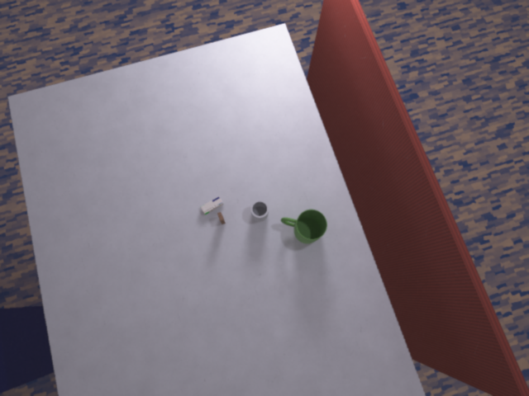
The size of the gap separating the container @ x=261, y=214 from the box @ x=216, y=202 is 81 millimetres.
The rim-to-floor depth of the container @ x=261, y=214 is 58 millimetres.
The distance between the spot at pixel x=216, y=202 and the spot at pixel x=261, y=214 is 131 millimetres.
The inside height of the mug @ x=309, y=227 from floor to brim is 97 millimetres.
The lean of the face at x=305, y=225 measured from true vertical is 90°.
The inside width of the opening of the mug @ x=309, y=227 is 76 millimetres.
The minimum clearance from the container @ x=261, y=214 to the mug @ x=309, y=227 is 38 millimetres.
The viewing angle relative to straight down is 14°.
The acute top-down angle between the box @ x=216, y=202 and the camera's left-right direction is 31°.
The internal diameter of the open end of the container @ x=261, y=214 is 39 millimetres.
